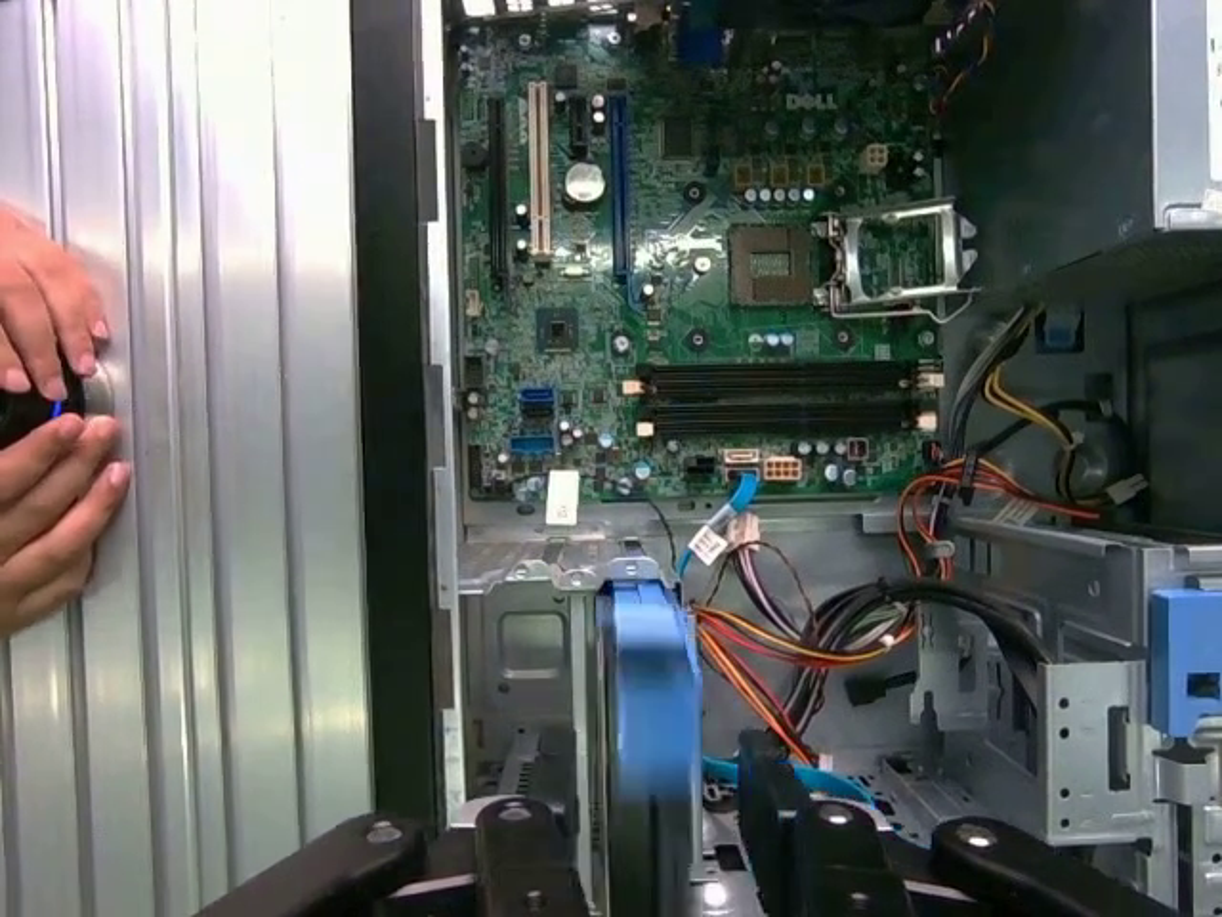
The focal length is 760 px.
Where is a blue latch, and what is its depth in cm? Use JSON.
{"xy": [1182, 660], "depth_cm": 23.8}
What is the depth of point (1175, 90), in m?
0.25
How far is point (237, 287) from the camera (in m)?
0.40
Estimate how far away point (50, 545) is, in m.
0.37
